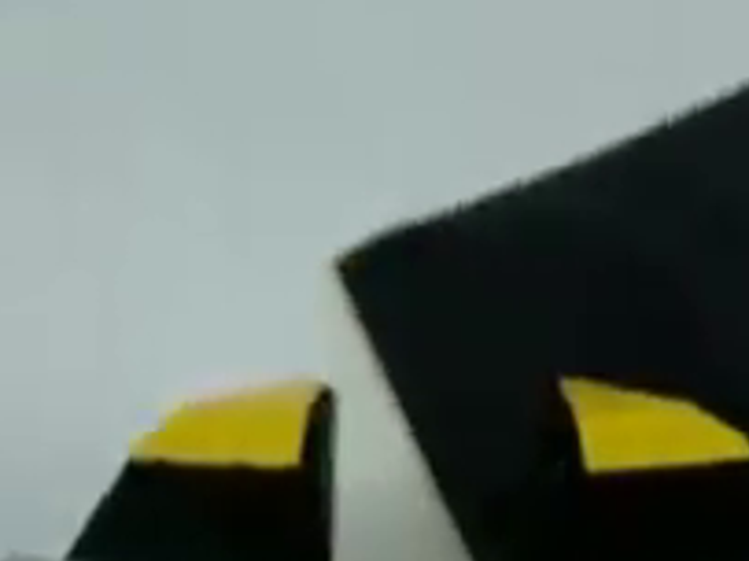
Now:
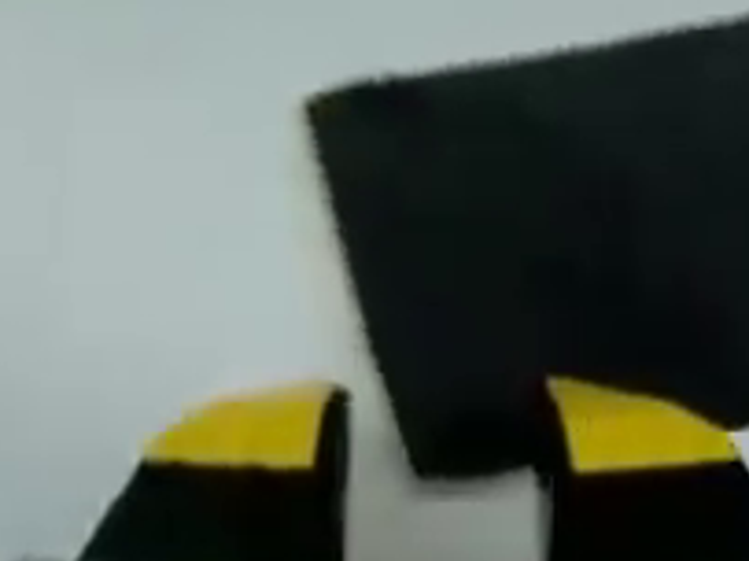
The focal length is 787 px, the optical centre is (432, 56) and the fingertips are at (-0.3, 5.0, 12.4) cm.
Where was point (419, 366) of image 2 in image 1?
[468, 469]
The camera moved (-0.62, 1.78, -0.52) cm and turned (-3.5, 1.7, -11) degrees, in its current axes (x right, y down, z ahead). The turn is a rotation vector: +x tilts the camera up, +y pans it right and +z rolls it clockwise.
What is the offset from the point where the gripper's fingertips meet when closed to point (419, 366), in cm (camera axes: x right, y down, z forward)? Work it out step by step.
In image 1: (468, 469)
Lens distortion: too large to triangulate
Depth by eye: about 13.6 cm
Right of the camera: about -0.2 cm
Down from the camera: about 5.7 cm
Offset = (right, down, depth) - fingertips = (-0.2, 5.7, 13.6) - (-0.3, 5.0, 12.4) = (0.1, 0.7, 1.2) cm
Would closing now pinch that exact spot? maybe
